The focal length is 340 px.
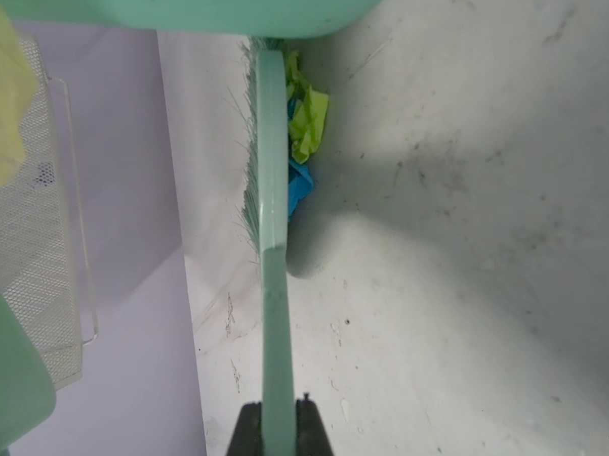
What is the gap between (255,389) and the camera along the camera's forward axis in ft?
0.926

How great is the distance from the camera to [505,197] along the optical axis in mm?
97

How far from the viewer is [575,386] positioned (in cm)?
8.9

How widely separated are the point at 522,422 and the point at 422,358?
33 mm

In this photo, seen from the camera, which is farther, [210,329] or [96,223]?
[96,223]

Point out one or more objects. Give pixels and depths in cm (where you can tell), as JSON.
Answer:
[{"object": "paper scraps", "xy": [304, 131], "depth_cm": 16.3}, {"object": "brush", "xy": [270, 141]}]

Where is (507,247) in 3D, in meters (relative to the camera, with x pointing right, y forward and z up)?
(0.055, 0.098, -0.005)

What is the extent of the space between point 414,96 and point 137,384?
53.3 centimetres

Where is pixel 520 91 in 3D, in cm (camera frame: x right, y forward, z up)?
(5.3, 9.0, 3.2)

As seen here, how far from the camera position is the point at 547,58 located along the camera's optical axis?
0.084m

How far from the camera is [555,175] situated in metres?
0.086

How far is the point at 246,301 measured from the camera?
0.275 meters

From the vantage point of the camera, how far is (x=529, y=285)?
0.095 meters

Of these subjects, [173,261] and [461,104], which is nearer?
[461,104]

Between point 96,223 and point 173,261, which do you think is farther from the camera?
point 173,261

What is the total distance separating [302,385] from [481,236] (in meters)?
0.146

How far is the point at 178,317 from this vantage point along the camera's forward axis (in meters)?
0.507

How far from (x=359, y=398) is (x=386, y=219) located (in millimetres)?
83
